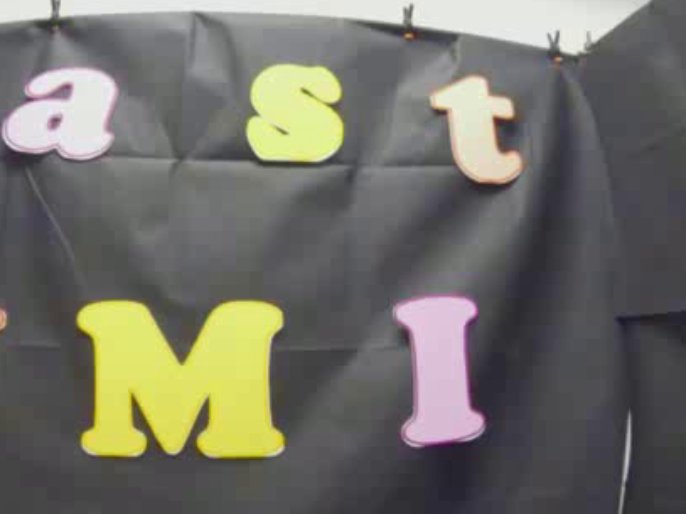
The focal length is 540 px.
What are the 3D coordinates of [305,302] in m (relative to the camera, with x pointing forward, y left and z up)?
(0.931, 0.063, -0.089)

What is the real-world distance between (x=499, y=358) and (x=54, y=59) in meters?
1.130

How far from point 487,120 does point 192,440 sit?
922 mm

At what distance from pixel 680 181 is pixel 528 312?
412 millimetres

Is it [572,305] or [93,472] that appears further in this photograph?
[572,305]

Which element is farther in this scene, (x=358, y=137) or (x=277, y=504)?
(x=358, y=137)

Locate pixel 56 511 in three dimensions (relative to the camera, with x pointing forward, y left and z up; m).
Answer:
(0.714, 0.468, -0.483)

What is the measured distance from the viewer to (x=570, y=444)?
88.5cm

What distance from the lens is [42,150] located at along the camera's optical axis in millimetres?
898

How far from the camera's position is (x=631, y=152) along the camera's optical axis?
973 mm

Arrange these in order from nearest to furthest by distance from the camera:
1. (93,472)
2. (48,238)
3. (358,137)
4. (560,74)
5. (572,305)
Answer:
(93,472)
(48,238)
(572,305)
(358,137)
(560,74)

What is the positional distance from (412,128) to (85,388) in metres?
0.832

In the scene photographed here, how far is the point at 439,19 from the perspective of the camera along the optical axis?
47.54 inches

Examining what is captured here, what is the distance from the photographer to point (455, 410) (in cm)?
90.0

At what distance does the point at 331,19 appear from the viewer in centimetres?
113.4

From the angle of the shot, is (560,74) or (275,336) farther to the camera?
(560,74)

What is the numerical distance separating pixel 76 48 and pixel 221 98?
36.5 centimetres

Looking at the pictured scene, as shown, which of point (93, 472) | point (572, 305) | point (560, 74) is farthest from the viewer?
point (560, 74)

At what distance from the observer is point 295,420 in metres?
0.863

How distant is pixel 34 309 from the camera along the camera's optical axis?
0.815m

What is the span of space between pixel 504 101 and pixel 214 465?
1018mm

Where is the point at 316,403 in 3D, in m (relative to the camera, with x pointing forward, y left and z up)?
(0.879, 0.042, -0.280)

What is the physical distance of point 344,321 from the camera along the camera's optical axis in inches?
36.76
